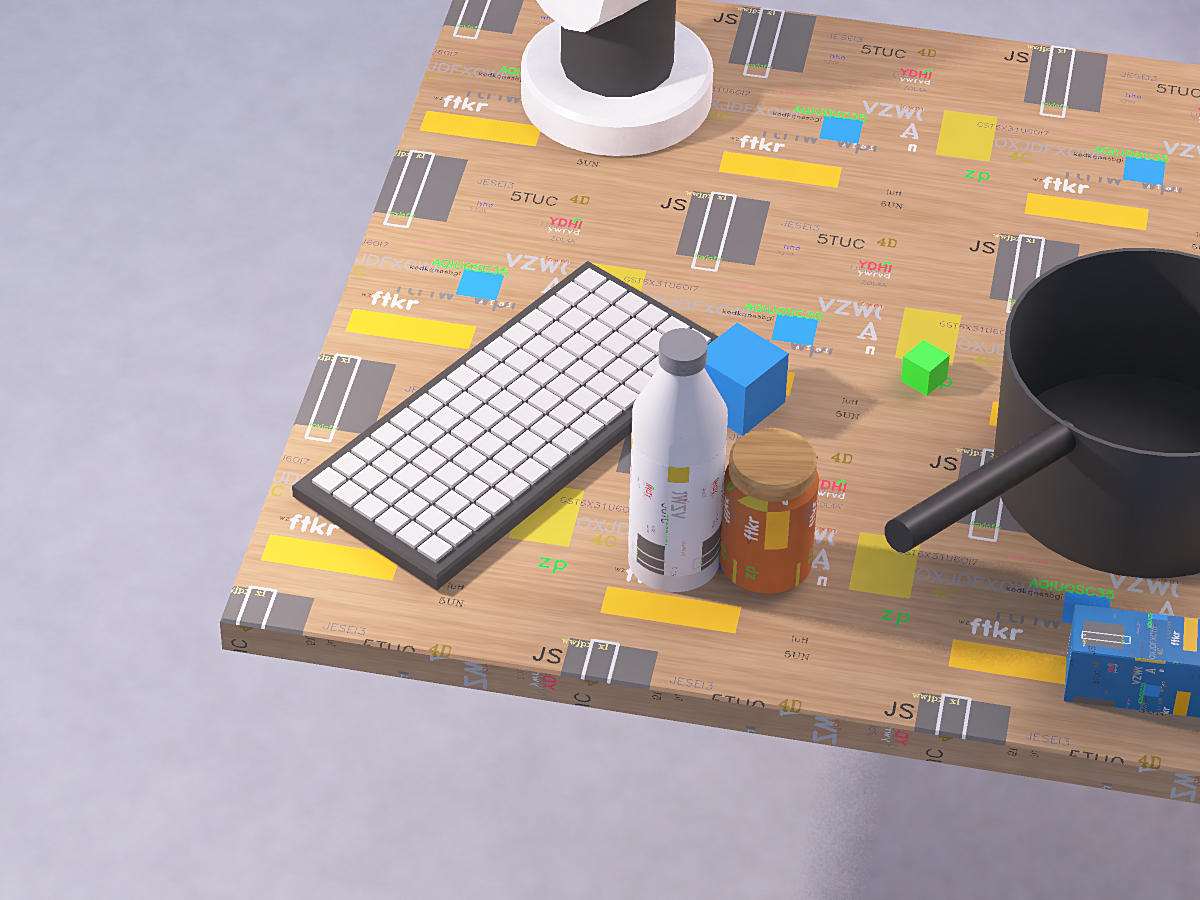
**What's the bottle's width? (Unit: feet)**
That'd be about 0.2 feet.

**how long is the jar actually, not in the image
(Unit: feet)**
Roughly 0.4 feet at its longest.

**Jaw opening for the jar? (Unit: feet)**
Around 0.2 feet, I'd say.

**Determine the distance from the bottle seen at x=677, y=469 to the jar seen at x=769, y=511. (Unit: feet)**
Roughly 0.2 feet.

